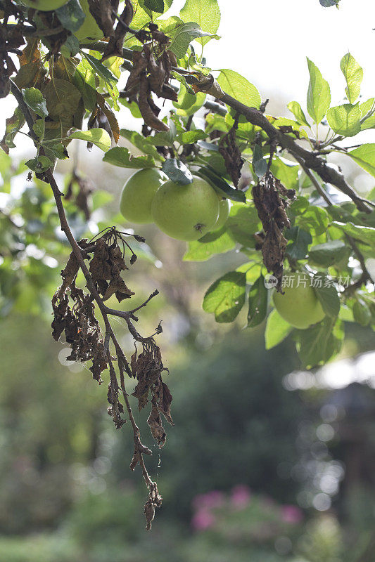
Let me know the depth of the green apple seen at x=186, y=208. In cm, please.
82.6 cm or so.
I'd like the distance from the camera to the withered leaf cluster seen at x=100, y=353. In cm, please.
Roughly 73.4 cm from the viewpoint.
Need depth of the brown curled leaf seen at x=149, y=107 from the camera. In cm, please.
Somewhere near 75.7 cm.
If you stretched a string from the withered leaf cluster seen at x=100, y=353 straight to the green leaf seen at x=317, y=93, how long would it be? In cm, please.
Straight line: 36.3 cm.
Guess how far the green leaf seen at x=317, y=93 is from the lens. In cm, please.
Depth: 86.0 cm.
Please tell me the depth of pixel x=268, y=197 as seen from the camera. In cm, please.
Close to 83.0 cm.
which one closer to camera, pixel x=54, y=98 or pixel x=295, y=305?
Pixel x=54, y=98 is the nearer one.
what depth is pixel x=249, y=131 at
In cm, please.
It's about 85.4 cm away.
